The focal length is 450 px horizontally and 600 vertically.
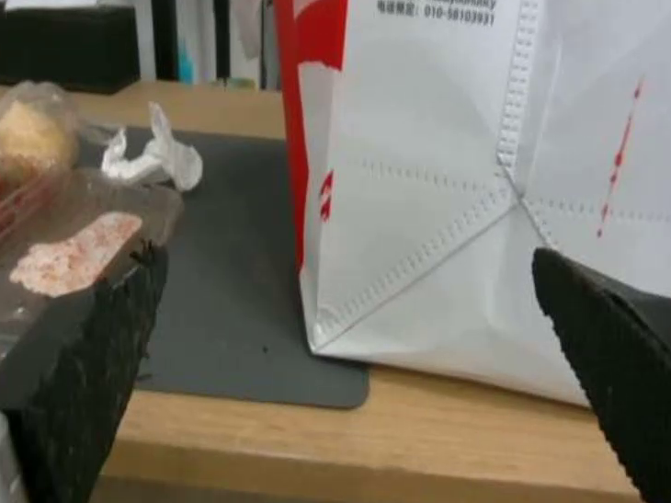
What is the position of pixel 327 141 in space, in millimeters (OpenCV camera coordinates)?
(-5, -47, 255)

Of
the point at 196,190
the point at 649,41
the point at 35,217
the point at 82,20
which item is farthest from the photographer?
the point at 82,20

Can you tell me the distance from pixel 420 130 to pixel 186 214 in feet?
0.892

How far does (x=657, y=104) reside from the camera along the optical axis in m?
0.227

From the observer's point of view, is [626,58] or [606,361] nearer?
[606,361]

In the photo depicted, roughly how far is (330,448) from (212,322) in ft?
0.385

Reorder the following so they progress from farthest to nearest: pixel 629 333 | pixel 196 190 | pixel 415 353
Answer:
pixel 196 190 > pixel 415 353 > pixel 629 333

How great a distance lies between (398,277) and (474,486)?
0.097 m

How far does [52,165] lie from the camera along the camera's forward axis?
425 mm

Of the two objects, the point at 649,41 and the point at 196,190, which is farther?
the point at 196,190

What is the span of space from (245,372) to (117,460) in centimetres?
8.1

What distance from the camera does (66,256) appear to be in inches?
12.44

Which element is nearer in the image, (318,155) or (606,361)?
(606,361)

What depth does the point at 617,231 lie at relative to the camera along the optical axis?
0.814 ft

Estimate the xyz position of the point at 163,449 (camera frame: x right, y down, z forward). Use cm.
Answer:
(-9.3, 8.0, 23.7)

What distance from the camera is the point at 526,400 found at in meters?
0.290

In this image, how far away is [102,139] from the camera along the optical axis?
0.511 meters

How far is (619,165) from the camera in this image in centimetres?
23.5

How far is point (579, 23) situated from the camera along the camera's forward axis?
0.703 feet

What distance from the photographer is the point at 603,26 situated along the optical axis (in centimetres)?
21.4

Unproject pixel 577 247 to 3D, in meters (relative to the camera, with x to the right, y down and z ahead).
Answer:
(0.133, -0.002, 0.249)

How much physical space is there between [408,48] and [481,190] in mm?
68
